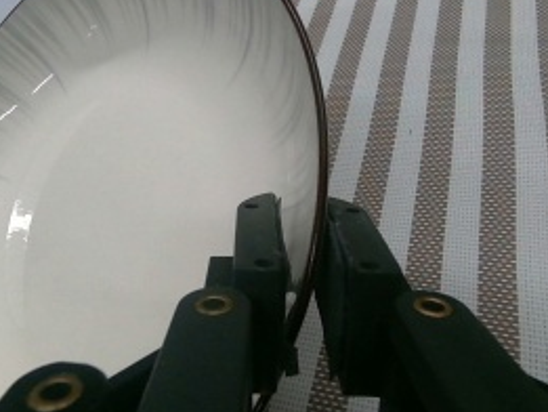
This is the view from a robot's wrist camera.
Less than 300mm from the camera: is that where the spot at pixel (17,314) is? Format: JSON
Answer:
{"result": true}
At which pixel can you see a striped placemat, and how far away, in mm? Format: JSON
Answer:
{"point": [490, 131], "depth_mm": 179}
